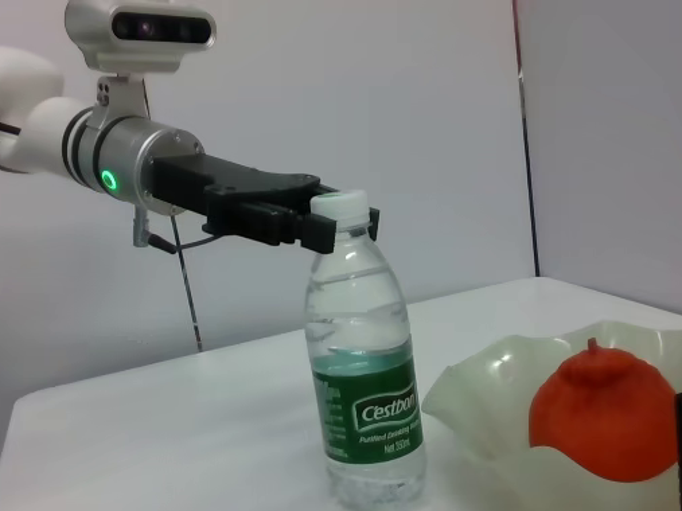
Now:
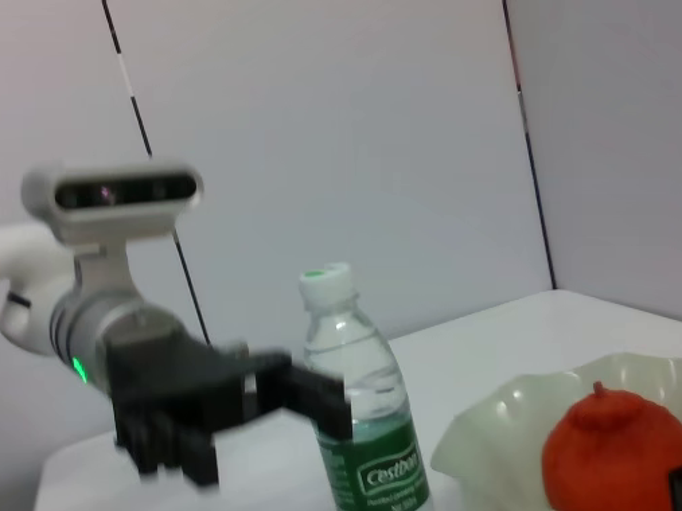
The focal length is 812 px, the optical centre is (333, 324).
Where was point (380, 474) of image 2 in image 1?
[376, 410]
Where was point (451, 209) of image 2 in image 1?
[443, 187]
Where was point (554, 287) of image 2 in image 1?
[538, 274]
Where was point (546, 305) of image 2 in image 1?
[529, 289]
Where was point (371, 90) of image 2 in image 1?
[376, 61]
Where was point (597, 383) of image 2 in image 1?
[592, 340]
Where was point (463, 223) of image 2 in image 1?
[454, 203]
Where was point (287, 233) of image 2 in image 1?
hidden
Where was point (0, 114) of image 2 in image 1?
[2, 46]
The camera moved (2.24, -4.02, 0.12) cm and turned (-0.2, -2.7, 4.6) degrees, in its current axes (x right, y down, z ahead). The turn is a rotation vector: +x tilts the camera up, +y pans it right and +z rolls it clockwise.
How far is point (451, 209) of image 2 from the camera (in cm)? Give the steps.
In image 1: (443, 187)
Lens distortion: small
Without the rotation = (443, 187) rotated by (0.2, 2.7, -4.6) degrees = (471, 173)
Disparity in y = 173 - 209 = -36 px
Pixels from centre = 173 - 324 = -151 px
Depth = (focal length * move down - pixels from centre * move ahead) / disparity = (812 * (-4.02) - (-151) * 0.12) / (-36) = (-3264.24 - (-18.12)) / (-36) = -3246.12 / (-36) = 90.2 cm
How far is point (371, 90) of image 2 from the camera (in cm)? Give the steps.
In image 1: (376, 61)
Lens distortion: small
Without the rotation = (376, 61) rotated by (0.2, 2.7, -4.6) degrees = (393, 53)
Disparity in y = 53 - 90 = -37 px
Pixels from centre = 53 - 324 = -271 px
Depth = (focal length * move down - pixels from centre * move ahead) / disparity = (812 * (-4.02) - (-271) * 0.12) / (-37) = (-3264.24 - (-32.52)) / (-37) = -3231.72 / (-37) = 87.3 cm
